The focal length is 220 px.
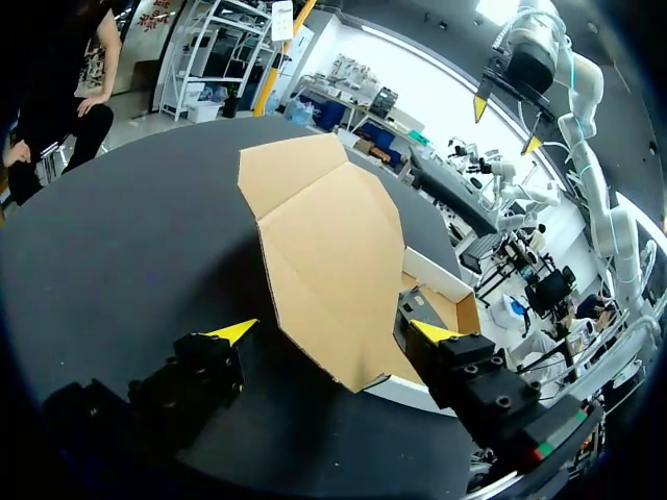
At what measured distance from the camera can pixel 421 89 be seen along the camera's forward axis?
11.334 ft

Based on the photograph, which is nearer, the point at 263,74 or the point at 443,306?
the point at 443,306

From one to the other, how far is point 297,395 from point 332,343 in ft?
0.251

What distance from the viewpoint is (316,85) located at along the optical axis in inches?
142.27

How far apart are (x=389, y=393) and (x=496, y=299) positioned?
119.75 inches

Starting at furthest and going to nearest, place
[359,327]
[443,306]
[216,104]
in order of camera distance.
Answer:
[216,104], [443,306], [359,327]

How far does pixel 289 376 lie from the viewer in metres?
0.147

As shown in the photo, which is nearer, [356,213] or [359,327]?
[359,327]

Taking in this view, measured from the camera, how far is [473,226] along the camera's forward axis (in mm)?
1252

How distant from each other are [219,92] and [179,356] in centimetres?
349.3

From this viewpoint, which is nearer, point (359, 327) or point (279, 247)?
point (279, 247)

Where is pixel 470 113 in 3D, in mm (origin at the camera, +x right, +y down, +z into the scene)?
(2843, -2767, 3363)

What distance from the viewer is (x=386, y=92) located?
343.9cm

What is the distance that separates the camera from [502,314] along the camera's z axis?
6.000 feet

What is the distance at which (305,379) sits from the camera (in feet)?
0.494

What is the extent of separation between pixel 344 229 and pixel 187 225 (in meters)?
0.171

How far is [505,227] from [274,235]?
2.086 metres

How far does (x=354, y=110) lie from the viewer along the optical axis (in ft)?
12.374

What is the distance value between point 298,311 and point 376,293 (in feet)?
0.289

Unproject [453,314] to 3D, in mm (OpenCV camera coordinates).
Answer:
(183, 107, 292)

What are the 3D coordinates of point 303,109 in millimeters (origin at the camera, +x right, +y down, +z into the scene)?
(-530, -2273, 3191)

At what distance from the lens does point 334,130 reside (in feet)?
12.642

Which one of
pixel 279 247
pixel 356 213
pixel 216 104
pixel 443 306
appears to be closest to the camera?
pixel 279 247
